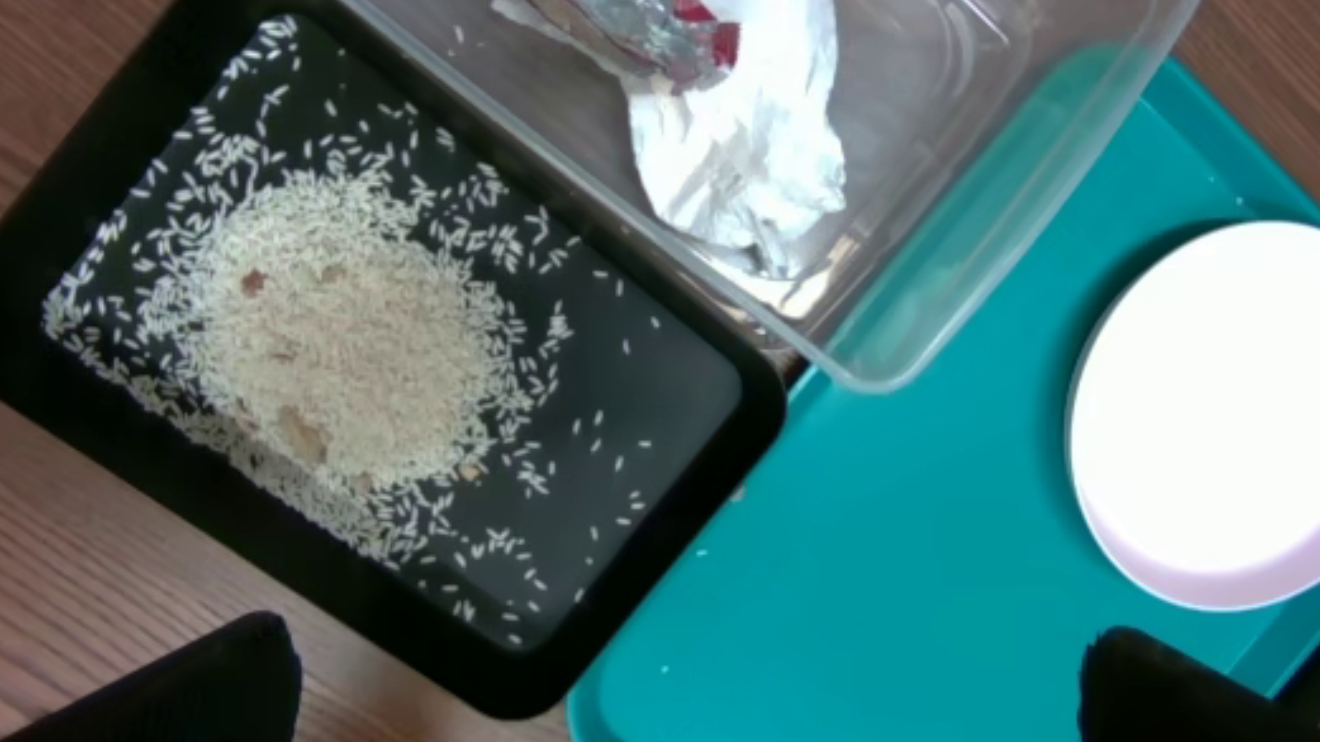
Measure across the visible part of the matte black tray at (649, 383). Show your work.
True span: about 29.7 cm
Edges: (76, 129), (653, 584)
Span in pixels = sqrt((653 - 76)^2 + (584 - 129)^2) = 735 px
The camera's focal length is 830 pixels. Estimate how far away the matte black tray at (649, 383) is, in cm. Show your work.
Distance = focal length * true span / span in pixels = 830 * 29.7 / 735 = 33.5 cm
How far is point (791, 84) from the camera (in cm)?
31.7
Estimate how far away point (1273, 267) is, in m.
0.382
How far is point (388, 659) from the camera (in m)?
0.368
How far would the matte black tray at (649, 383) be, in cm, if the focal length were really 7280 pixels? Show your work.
Distance = focal length * true span / span in pixels = 7280 * 29.7 / 735 = 294.2 cm
